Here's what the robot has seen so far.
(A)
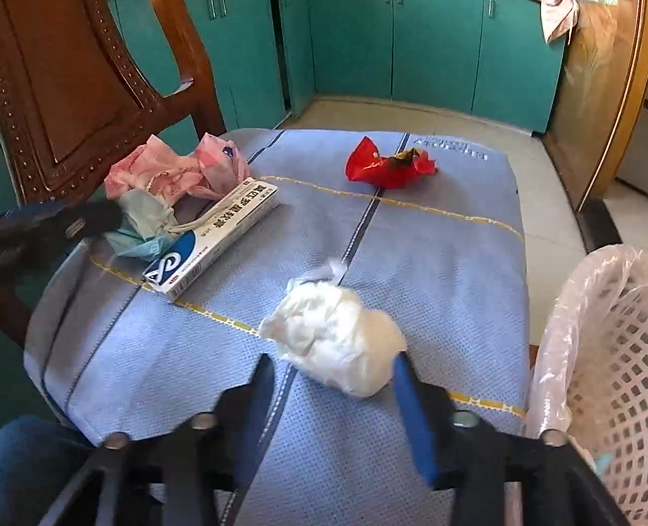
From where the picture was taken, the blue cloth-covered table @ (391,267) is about 21.9 centimetres away.
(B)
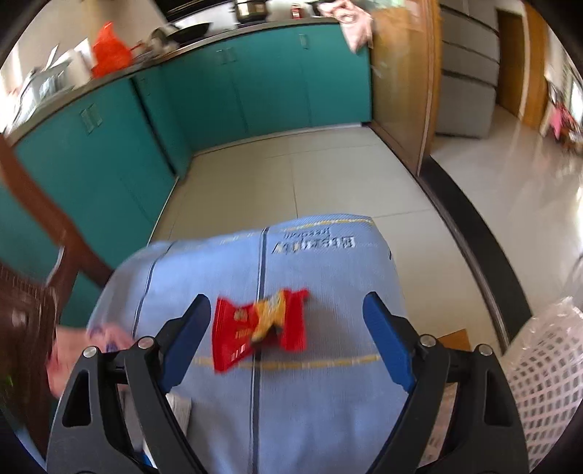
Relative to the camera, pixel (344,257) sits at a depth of 22.1 centimetres.
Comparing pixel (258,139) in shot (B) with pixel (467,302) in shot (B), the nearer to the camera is pixel (467,302) in shot (B).
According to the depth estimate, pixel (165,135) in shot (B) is 102.0 centimetres from the camera.
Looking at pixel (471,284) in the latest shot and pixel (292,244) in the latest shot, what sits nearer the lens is pixel (292,244) in the latest shot.
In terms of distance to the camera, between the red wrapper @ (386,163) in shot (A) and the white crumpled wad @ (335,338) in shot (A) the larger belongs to the red wrapper.
